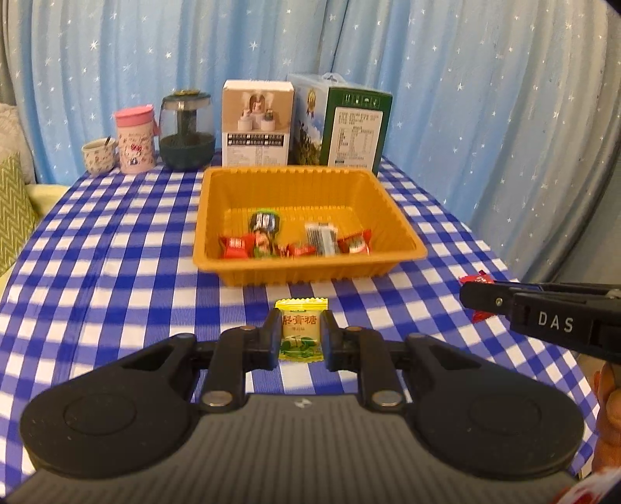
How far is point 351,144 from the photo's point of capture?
0.49 m

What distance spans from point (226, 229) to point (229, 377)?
365mm

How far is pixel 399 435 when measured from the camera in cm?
4.7

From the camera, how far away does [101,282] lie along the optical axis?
30.7 cm

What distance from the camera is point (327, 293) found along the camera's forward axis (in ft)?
1.15

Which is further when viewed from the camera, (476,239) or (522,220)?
(522,220)

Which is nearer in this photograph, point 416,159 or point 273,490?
point 273,490

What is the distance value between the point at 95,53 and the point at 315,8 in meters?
0.71

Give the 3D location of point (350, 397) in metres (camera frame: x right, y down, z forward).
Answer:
(0.011, 0.036, 0.061)

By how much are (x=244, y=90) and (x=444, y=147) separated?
2.178 ft

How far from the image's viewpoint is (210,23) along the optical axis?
59.7 cm

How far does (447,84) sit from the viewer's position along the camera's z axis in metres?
0.69

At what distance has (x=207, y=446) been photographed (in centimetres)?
4.4

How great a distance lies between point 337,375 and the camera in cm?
26.4

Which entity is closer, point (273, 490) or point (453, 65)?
point (273, 490)

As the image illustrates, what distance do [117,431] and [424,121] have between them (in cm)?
94.5

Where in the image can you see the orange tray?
(404, 229)

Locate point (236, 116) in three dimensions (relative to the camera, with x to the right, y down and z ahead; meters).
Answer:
(-0.124, -0.242, 0.500)
